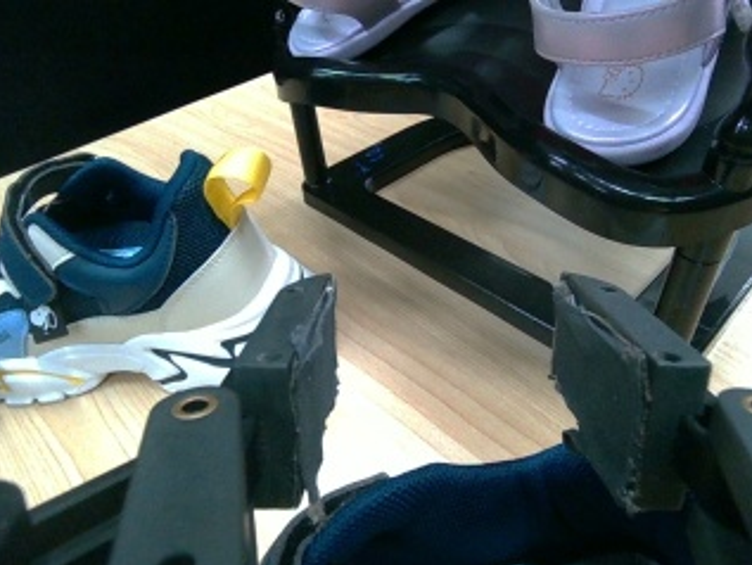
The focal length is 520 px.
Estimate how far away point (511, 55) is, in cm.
23.5
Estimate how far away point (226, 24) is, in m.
1.014
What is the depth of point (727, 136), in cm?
15.5
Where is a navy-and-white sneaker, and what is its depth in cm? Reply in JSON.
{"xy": [124, 281], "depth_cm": 21.1}
